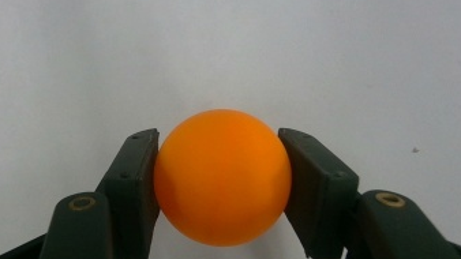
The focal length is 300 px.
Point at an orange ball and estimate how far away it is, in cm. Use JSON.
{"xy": [222, 175], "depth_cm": 8.4}
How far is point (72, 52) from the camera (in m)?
0.144
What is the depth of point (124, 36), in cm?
14.3
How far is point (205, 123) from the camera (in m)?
0.091
